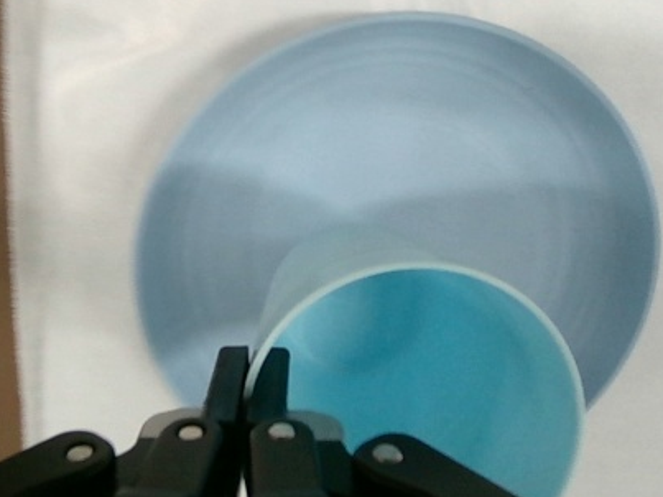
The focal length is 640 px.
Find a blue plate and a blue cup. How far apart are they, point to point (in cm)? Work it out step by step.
Blue plate: pixel (445, 132), depth ≈ 24.2 cm
Blue cup: pixel (420, 346), depth ≈ 23.0 cm
Difference in the image plane ≈ 7.9 cm
Depth difference = 24.2 − 23.0 = 1.2 cm
Straight-line distance = √(difference in the image plane² + depth difference²) = √(7.9² + 1.2²) = 8.0 cm
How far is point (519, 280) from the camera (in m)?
0.259
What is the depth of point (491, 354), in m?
0.198
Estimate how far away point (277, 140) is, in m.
0.239
